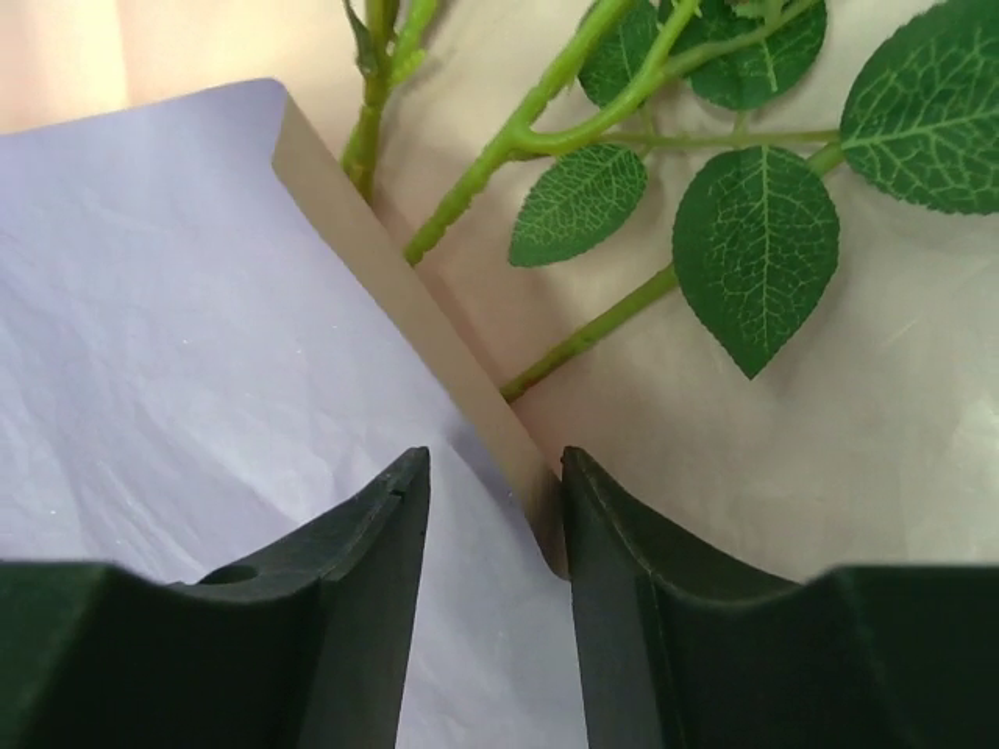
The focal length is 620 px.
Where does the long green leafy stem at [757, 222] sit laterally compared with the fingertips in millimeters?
right by 51 mm
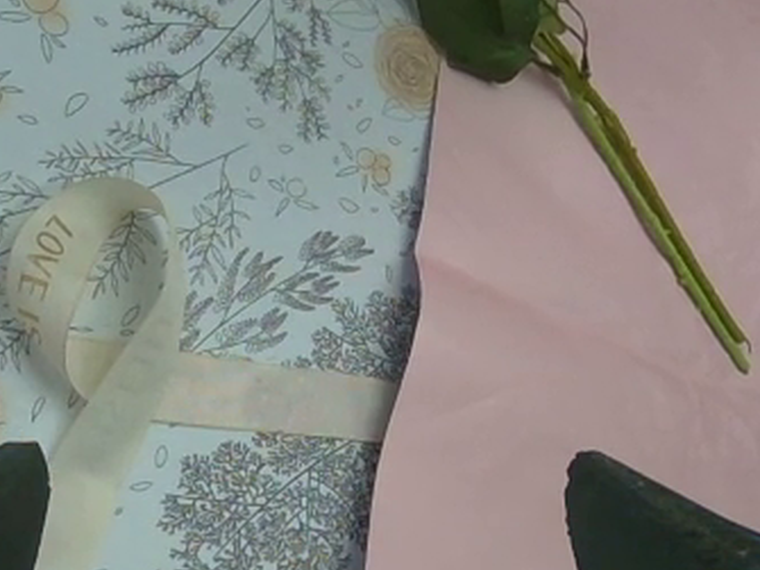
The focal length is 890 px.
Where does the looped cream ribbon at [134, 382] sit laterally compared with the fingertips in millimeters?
left by 58 mm
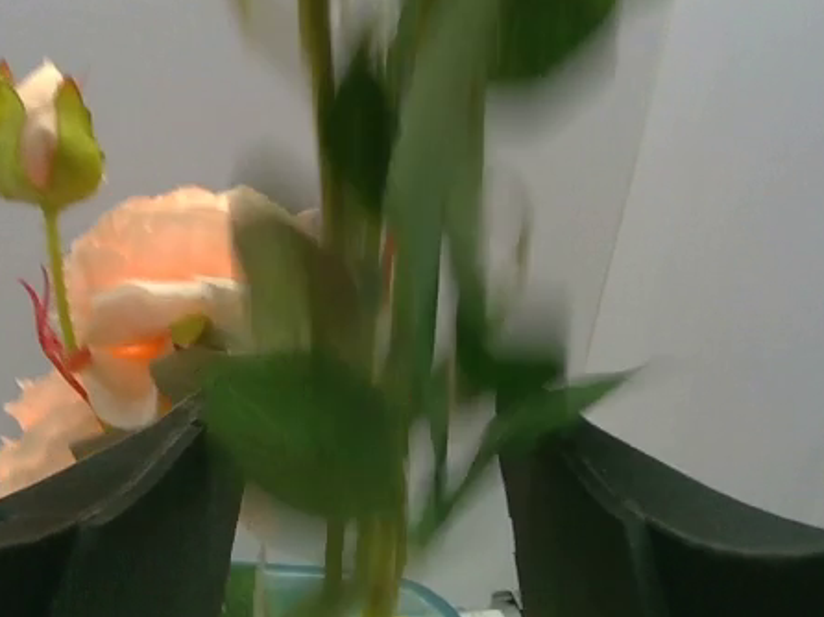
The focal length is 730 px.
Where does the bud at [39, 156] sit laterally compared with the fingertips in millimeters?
left by 68 mm
